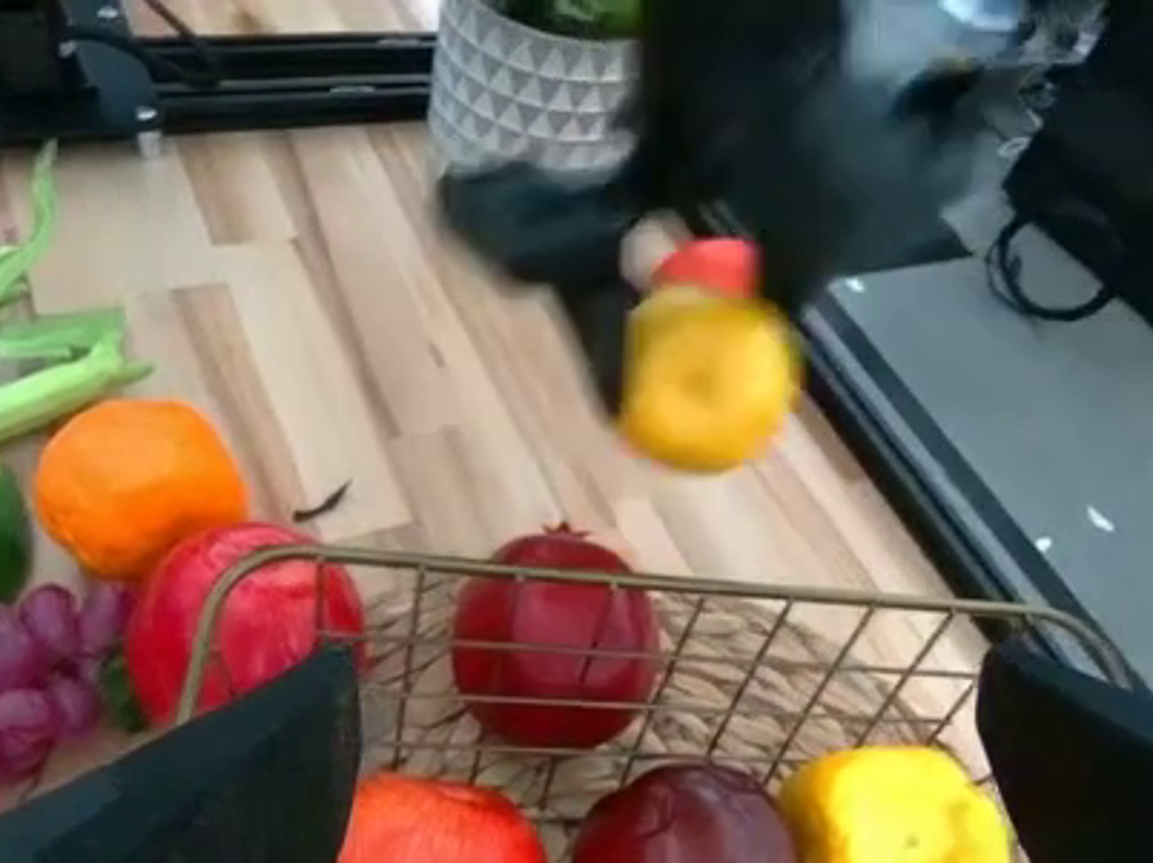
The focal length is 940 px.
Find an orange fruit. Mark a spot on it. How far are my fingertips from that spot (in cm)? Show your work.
Where the fingertips would meet: pixel (689, 680), depth ~ 10.9 cm
Orange fruit: pixel (136, 485), depth ~ 33.6 cm
Ahead = object depth - fingertip depth = 33.6 - 10.9 = 22.7 cm
Right of the fingertips ~ -17.8 cm
Down from the fingertips ~ -3.1 cm
Straight-line distance = sqrt(ahead**2 + right**2 + down**2) = sqrt(22.7**2 + (-17.8)**2 + (-3.1)**2) = 29.0 cm
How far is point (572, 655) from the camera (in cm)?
32.1
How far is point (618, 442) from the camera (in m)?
0.49
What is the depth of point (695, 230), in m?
0.61
